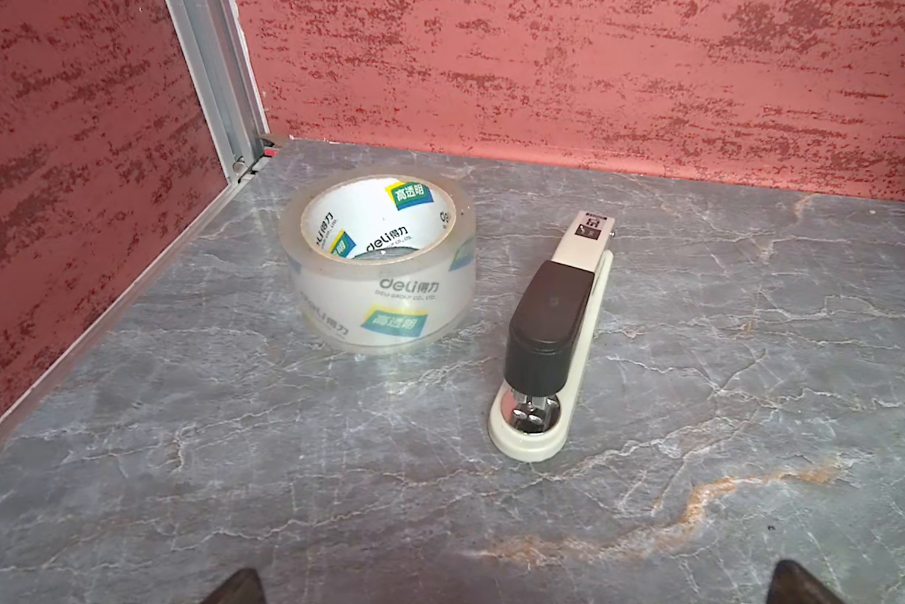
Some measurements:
[request] How far ahead, along the approach direction, is the black-and-white stapler at 553,324 from the gripper fingers?
[reply] 12cm
[request] Relative to the hand, does the black-and-white stapler at 553,324 fall on the left or right?
[reply] right
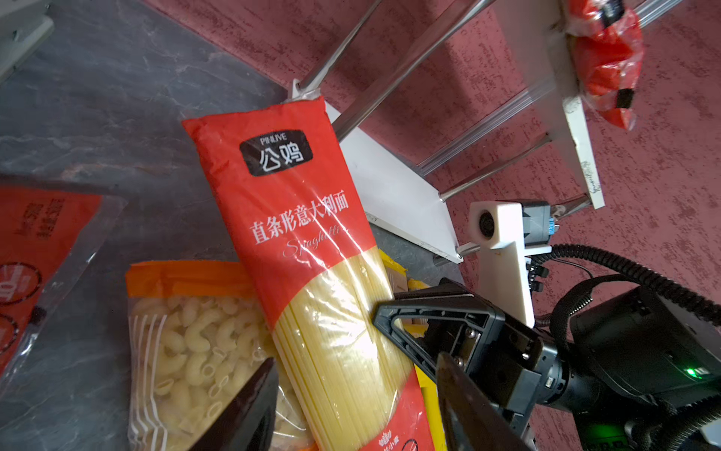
[request] How far ahead, along the approach direction, is the pack at 304,234 from the gripper fingers?
[reply] 8cm
[request] Relative to the hand, does the pack at 304,234 fall on the left or right?
[reply] left
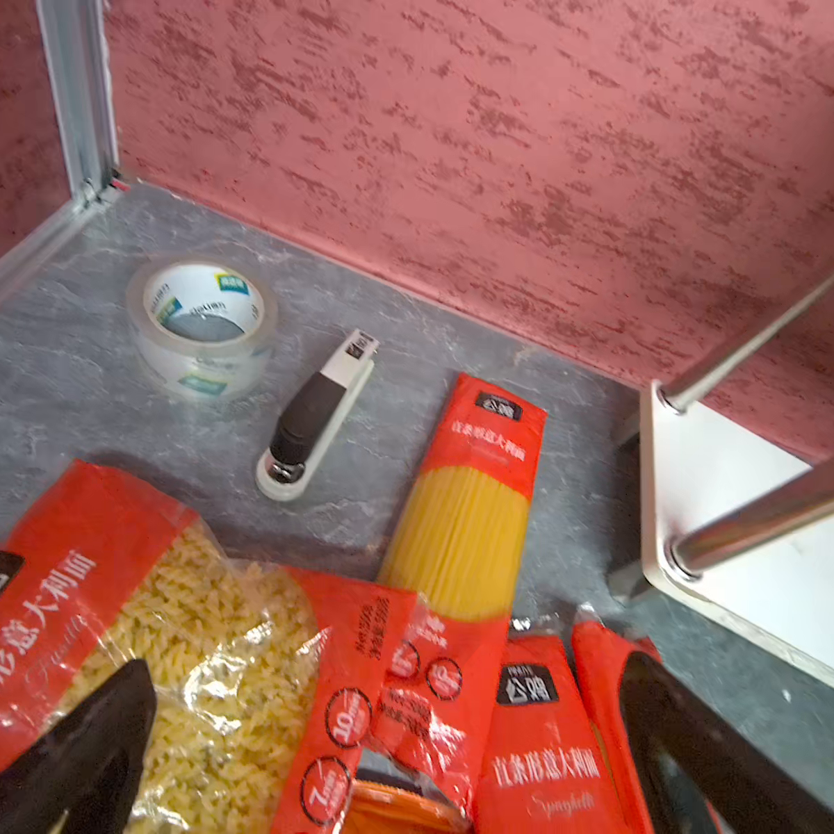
[request] How far ahead, along the approach direction, is the wide red fusilli pack at 49,634 from the gripper fingers?
[reply] 8cm
[request] Relative to the hand, does the long red spaghetti packs at 463,519 fall on the left or right?
[reply] right
